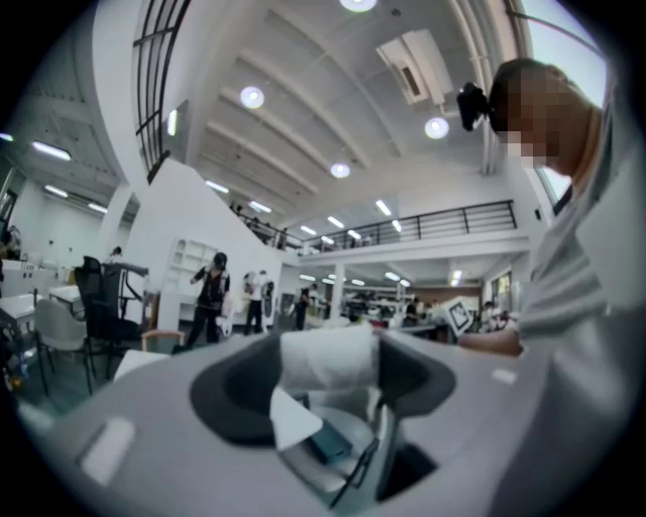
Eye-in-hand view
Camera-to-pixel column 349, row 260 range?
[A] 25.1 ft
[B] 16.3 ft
B
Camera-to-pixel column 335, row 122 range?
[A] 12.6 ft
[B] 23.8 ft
A
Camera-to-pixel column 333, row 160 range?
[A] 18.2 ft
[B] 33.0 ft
A
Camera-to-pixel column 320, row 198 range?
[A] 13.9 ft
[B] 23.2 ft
B
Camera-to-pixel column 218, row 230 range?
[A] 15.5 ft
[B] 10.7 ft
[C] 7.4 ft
B
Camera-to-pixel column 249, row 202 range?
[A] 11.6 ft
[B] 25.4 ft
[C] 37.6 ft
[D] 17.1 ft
B
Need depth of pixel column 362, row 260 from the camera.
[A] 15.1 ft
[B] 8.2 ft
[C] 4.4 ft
A
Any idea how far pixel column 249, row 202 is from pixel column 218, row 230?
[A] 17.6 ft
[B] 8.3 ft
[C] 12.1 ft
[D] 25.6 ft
A
